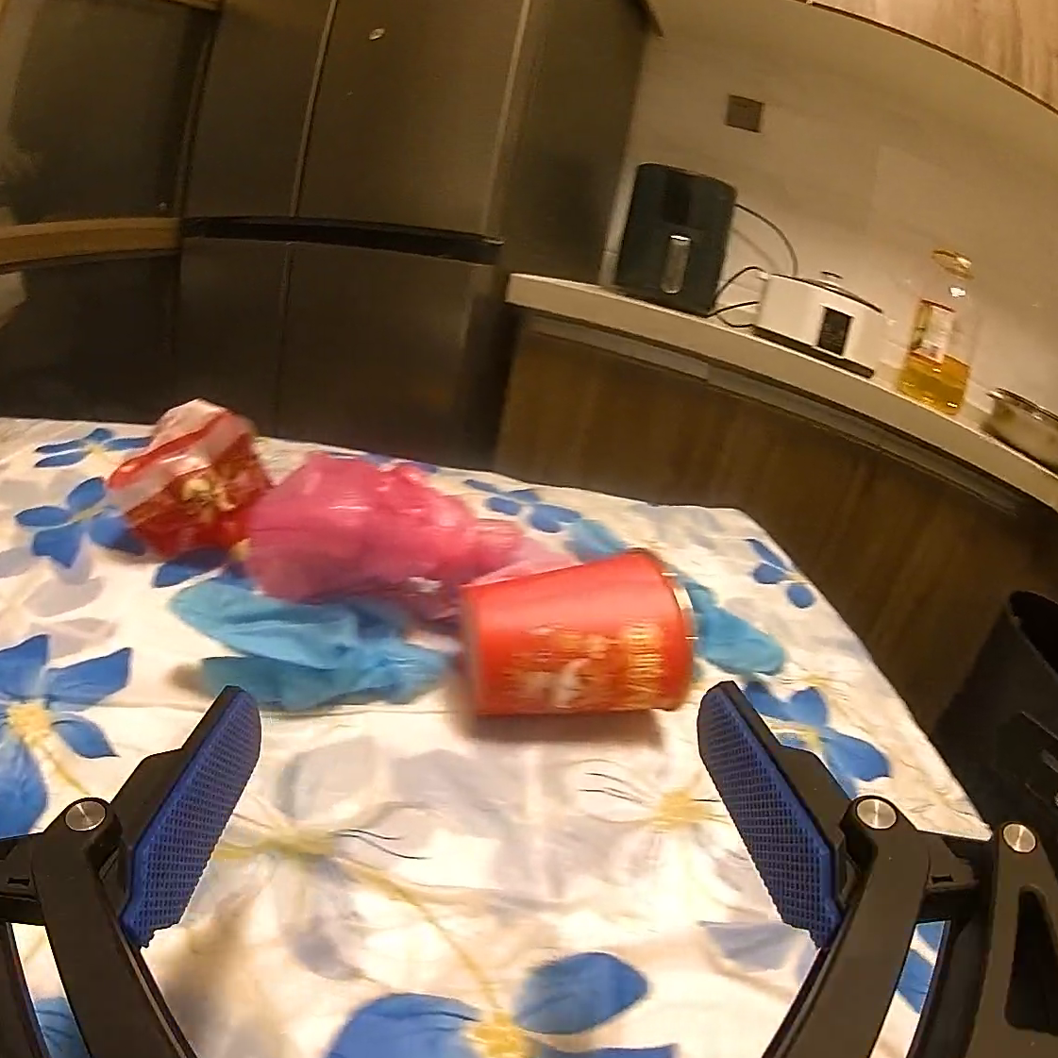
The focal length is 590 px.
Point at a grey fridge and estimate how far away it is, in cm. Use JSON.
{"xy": [341, 159], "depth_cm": 77.3}
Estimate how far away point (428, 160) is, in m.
0.72
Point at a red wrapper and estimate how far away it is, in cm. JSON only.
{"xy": [194, 490], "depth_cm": 27.1}
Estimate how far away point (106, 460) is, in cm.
37.6
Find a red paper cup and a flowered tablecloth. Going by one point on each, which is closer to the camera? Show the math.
Red paper cup: at (577, 636), depth ≈ 21.2 cm
Flowered tablecloth: at (388, 867), depth ≈ 16.5 cm
Compare the depths: 16.5 < 21.2
Answer: flowered tablecloth
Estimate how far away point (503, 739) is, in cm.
22.5
